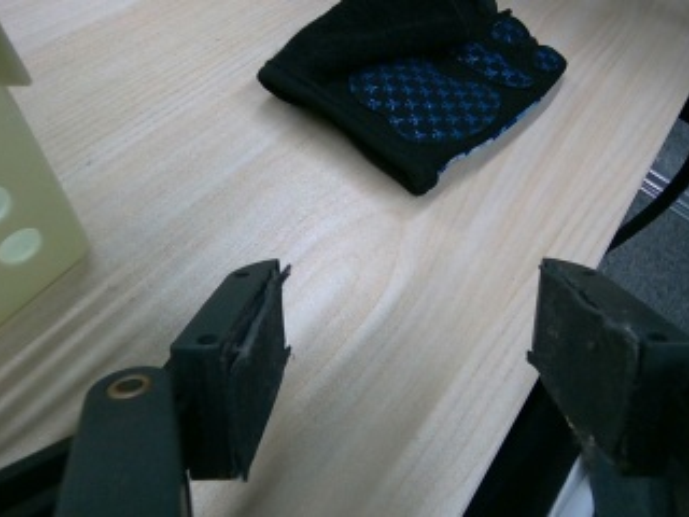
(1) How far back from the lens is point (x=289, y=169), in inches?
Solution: about 6.1 inches
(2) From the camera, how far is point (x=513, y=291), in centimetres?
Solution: about 14.4 centimetres
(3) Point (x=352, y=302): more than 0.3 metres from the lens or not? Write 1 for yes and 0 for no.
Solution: 0
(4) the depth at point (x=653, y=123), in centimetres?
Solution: about 19.4 centimetres
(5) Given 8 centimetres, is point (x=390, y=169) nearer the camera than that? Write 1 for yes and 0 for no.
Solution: 0
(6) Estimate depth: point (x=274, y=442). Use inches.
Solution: about 4.5 inches
